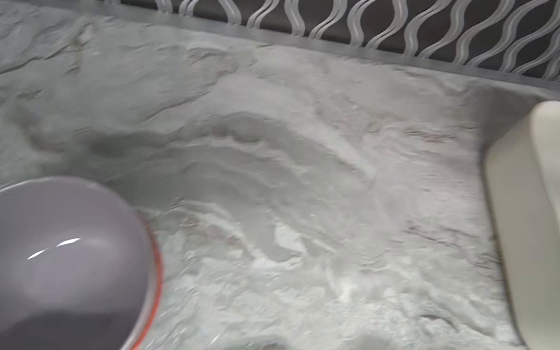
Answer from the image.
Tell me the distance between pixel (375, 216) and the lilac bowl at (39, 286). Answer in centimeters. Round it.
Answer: 29 centimeters.
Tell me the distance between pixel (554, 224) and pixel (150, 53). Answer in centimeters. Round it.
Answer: 42 centimeters.
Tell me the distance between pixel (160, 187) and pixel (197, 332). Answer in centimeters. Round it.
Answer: 12 centimeters.
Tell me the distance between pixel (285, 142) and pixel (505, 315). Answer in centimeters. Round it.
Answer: 28 centimeters.
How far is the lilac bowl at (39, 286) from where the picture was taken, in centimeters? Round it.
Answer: 23 centimeters.
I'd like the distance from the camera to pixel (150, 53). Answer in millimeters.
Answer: 359 millimeters.
